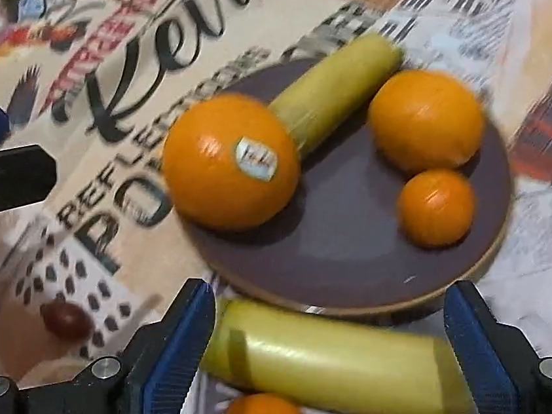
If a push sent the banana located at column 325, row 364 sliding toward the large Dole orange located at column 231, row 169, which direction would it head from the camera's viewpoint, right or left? left
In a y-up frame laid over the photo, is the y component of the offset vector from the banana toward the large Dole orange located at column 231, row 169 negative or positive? positive
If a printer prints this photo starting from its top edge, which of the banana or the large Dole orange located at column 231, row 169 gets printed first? the large Dole orange
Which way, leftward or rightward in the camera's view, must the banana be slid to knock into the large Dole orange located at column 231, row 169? leftward
